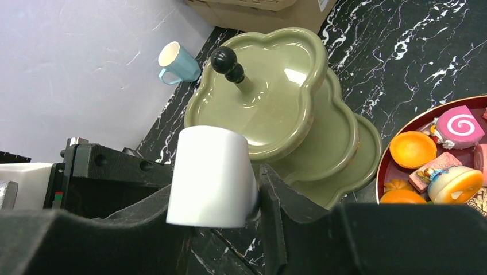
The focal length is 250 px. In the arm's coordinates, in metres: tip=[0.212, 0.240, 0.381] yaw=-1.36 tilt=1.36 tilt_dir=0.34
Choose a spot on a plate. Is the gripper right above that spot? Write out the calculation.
Plate: pixel (391, 171)
Going straight down, the gripper lands at: (347, 227)
Error right in the picture ≈ 0.090 m
Error up in the picture ≈ 0.084 m
Picture right, in the arm's axes = (cos(yaw), sin(yaw)) = (cos(-1.36), sin(-1.36)) = (0.209, -0.978)
Picture up, in the arm's axes = (-sin(yaw), cos(yaw)) = (0.978, 0.209)
Move = error right * picture right + error up * picture up = 0.090 * (0.209, -0.978) + 0.084 * (0.978, 0.209) = (0.101, -0.070) m
Target = tip + move = (0.212, 0.240) + (0.101, -0.070) = (0.313, 0.170) m
Length of the move = sqrt(0.101^2 + (-0.070)^2) = 0.123 m
Lined up (within 0.02 m)? 0.123 >= 0.02, so no
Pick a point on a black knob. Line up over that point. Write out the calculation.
Black knob: pixel (225, 66)
Going straight down, the gripper lands at: (347, 227)
Error right in the picture ≈ -0.040 m
Error up in the picture ≈ 0.138 m
Picture right, in the arm's axes = (cos(yaw), sin(yaw)) = (cos(-1.36), sin(-1.36)) = (0.209, -0.978)
Picture up, in the arm's axes = (-sin(yaw), cos(yaw)) = (0.978, 0.209)
Move = error right * picture right + error up * picture up = -0.040 * (0.209, -0.978) + 0.138 * (0.978, 0.209) = (0.127, 0.068) m
Target = tip + move = (0.212, 0.240) + (0.127, 0.068) = (0.339, 0.308) m
Length of the move = sqrt(0.127^2 + 0.068^2) = 0.144 m
Lined up to begin with (within 0.02 m)? 0.144 >= 0.02, so no
